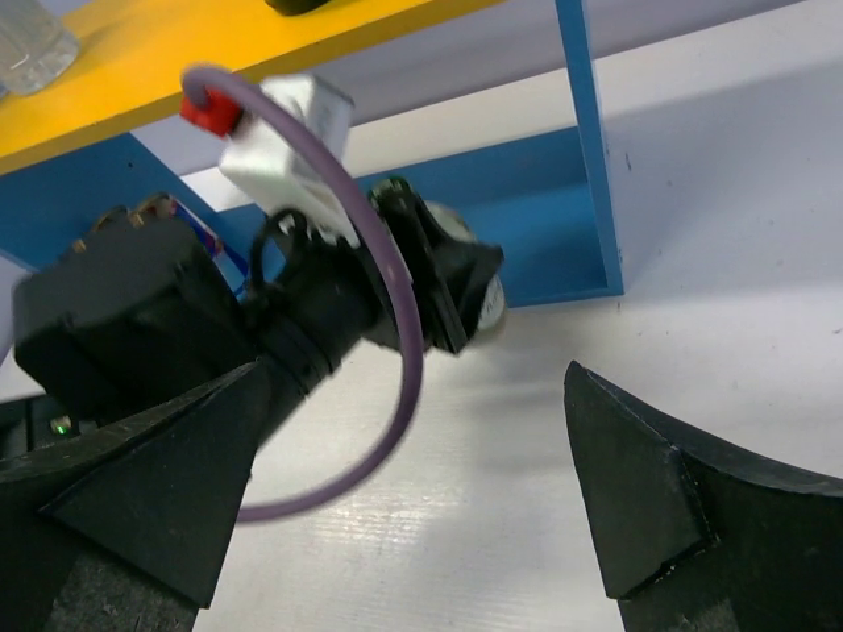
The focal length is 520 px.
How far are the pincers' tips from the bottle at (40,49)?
I'd put it at 41.3 centimetres.
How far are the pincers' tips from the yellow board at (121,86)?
I'd put it at 30.7 centimetres.
